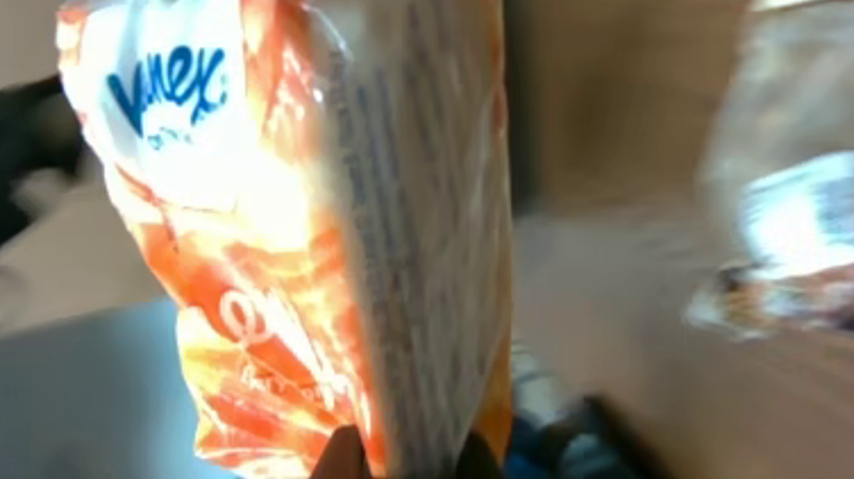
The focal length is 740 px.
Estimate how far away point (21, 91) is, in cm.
35.8
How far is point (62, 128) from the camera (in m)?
0.392
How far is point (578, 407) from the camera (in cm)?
64.5
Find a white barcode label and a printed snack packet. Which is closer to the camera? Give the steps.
White barcode label: at (805, 205), depth ~ 25.3 cm
Printed snack packet: at (371, 28), depth ~ 7.2 cm
Compare the depths: 7.2 < 25.3
Closer to the camera: printed snack packet
